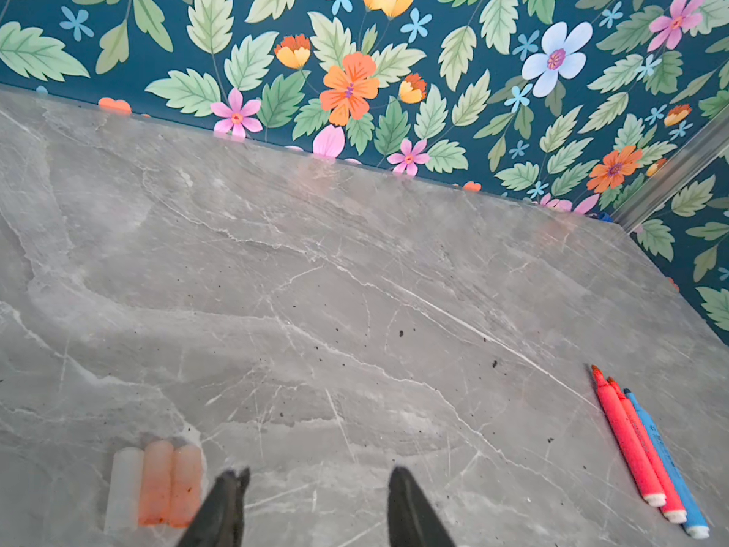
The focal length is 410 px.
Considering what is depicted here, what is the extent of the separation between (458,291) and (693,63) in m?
0.484

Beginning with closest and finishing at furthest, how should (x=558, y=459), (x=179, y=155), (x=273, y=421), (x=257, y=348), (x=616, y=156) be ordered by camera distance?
(x=273, y=421) < (x=257, y=348) < (x=558, y=459) < (x=179, y=155) < (x=616, y=156)

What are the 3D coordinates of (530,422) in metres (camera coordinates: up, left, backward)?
(-0.120, -0.140, -0.379)

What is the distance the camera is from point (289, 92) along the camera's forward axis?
0.468 metres

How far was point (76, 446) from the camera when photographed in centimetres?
21.1

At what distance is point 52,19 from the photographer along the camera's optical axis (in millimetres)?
346

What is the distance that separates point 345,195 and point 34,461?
1.173 ft

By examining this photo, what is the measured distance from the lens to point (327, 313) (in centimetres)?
35.0

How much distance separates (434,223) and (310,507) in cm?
34.8

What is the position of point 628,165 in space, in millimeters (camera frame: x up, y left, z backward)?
(169, -432, -734)

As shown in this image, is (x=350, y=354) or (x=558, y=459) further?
(x=558, y=459)

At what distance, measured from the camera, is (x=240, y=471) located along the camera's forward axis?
0.800 feet

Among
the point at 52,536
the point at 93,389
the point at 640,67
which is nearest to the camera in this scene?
the point at 52,536

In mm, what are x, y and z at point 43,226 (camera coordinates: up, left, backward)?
(33, 240, -278)

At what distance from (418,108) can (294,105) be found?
163mm

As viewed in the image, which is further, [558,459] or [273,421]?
[558,459]

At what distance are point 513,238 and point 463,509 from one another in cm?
36.9

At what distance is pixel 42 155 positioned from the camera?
317mm

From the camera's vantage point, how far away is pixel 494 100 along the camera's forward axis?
1.846 ft

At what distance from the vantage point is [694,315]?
668mm

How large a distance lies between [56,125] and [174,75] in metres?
0.128

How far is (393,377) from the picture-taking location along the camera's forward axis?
340mm

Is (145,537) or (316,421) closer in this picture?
(145,537)
